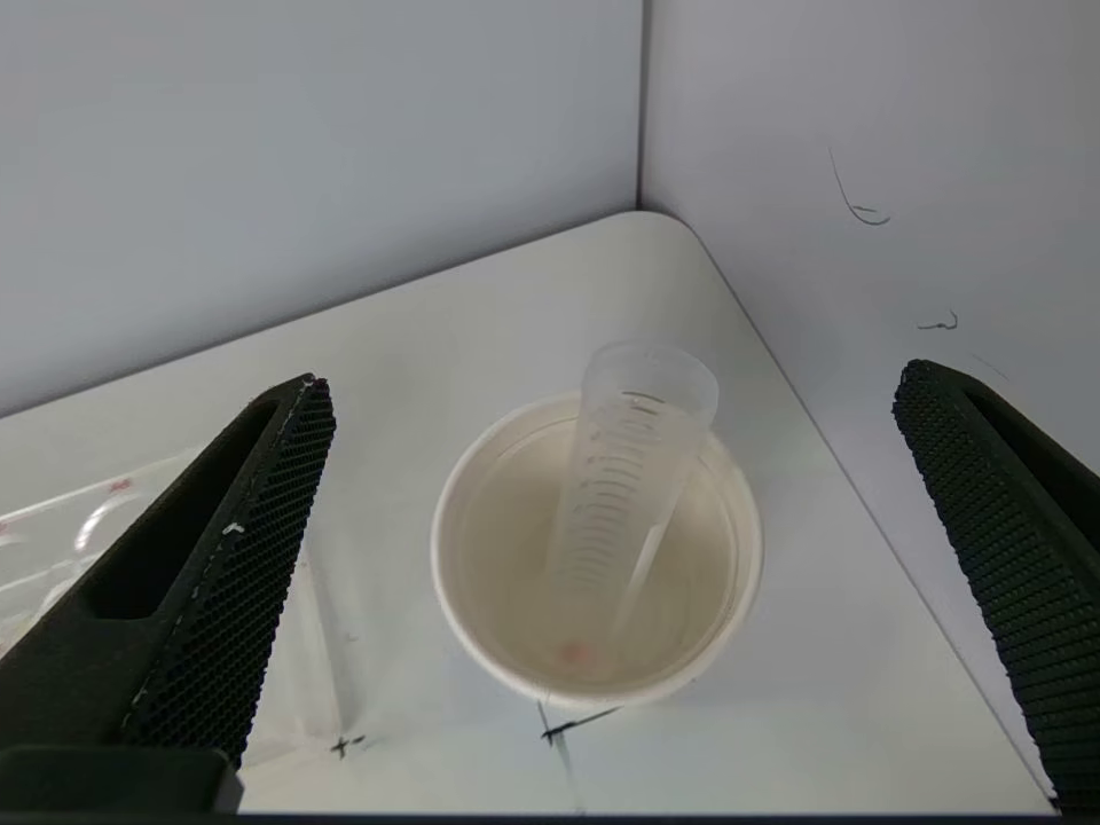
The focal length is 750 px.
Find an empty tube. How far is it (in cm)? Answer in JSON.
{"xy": [625, 480], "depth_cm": 18.7}
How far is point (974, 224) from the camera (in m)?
0.166
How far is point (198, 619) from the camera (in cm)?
7.9
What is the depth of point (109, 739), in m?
0.064
